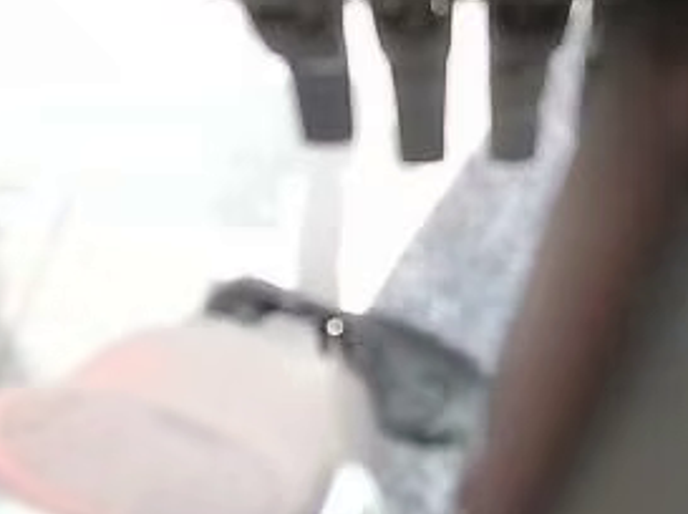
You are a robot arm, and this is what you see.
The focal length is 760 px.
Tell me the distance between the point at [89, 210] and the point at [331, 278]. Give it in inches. 5.9 in
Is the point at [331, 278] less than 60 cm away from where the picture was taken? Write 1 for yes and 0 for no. 1
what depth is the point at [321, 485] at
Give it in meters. 0.206 m
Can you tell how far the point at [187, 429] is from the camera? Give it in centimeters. 17.6 cm
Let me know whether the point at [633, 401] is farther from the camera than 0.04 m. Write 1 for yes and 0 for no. 1
